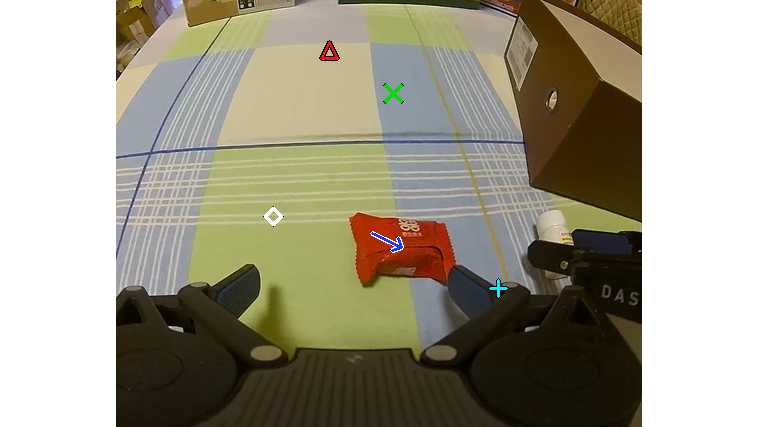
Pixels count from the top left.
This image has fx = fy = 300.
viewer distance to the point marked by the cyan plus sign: 10.3 cm
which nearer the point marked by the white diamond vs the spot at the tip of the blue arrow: The spot at the tip of the blue arrow
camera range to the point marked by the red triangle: 31.7 cm
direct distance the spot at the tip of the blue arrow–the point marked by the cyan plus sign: 7.9 cm
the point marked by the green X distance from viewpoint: 28.4 cm
